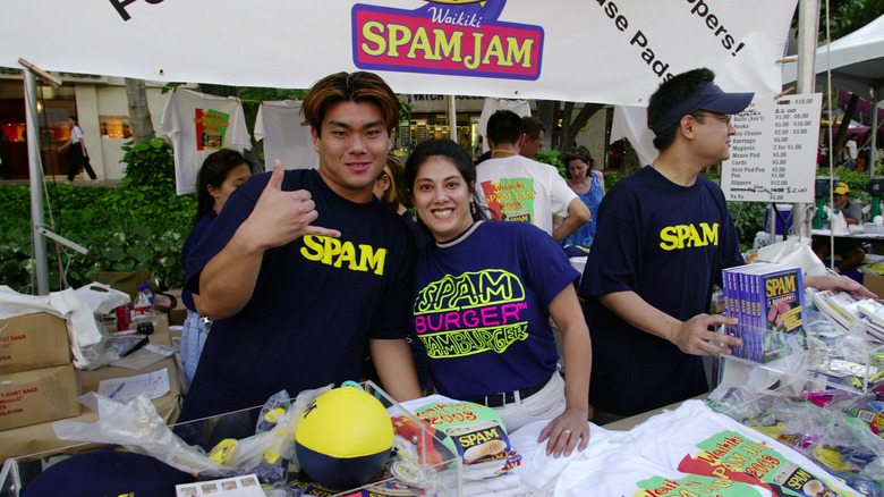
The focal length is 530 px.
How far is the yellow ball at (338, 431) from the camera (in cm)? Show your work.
Edge pixels: (344, 384), (344, 490)
True span ≈ 18.1 cm
Apparent span = 490 − 384 = 106 px
Depth = focal length × true span / apparent span = 530 × 18.1 / 106 = 90.5 cm
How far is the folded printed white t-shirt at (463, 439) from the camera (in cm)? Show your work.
Edge pixels: (427, 398), (484, 479)
True span ≈ 21.9 cm
Apparent span = √((484 − 427)² + (479 − 398)²) = 99 px
Depth = focal length × true span / apparent span = 530 × 21.9 / 99 = 117.2 cm
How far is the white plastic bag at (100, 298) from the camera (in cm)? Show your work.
Edge pixels: (78, 298), (131, 298)
True span ≈ 27.2 cm
Apparent span = 131 − 78 = 53 px
Depth = focal length × true span / apparent span = 530 × 27.2 / 53 = 272.0 cm
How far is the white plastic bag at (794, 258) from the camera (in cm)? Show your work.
Edge pixels: (755, 253), (828, 272)
True span ≈ 38.5 cm
Apparent span = √((828 − 755)² + (272 − 253)²) = 75 px
Depth = focal length × true span / apparent span = 530 × 38.5 / 75 = 272.1 cm
